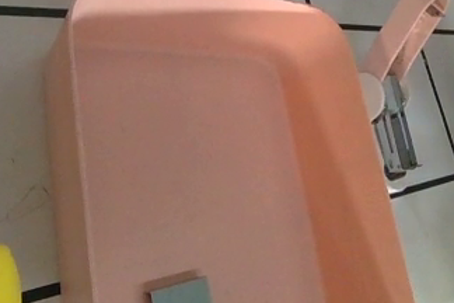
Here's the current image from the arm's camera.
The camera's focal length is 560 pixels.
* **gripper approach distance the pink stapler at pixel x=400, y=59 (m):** 0.201
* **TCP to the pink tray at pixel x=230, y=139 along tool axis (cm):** 13.9
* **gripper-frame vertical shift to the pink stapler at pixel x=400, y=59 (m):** down 0.054
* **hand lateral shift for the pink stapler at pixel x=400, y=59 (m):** right 0.067
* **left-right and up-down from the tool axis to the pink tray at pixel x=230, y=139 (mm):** left 19, then down 64
